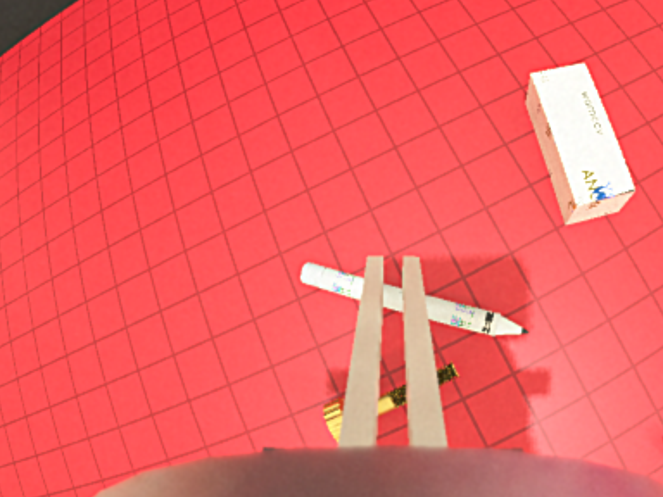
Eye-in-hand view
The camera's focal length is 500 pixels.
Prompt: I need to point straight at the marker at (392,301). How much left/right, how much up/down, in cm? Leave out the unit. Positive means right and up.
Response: [-0.1, -4.4]

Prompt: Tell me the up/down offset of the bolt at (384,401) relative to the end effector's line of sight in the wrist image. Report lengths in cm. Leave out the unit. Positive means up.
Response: -8.5

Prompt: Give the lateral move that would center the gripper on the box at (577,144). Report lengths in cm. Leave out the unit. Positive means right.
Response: 9.3

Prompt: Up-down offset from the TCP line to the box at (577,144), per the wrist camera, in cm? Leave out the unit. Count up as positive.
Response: 3.5

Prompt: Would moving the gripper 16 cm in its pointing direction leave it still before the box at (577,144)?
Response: No.

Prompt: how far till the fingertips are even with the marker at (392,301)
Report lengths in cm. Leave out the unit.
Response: 8.0

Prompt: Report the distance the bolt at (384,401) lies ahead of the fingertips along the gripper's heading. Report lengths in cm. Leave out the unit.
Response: 4.9

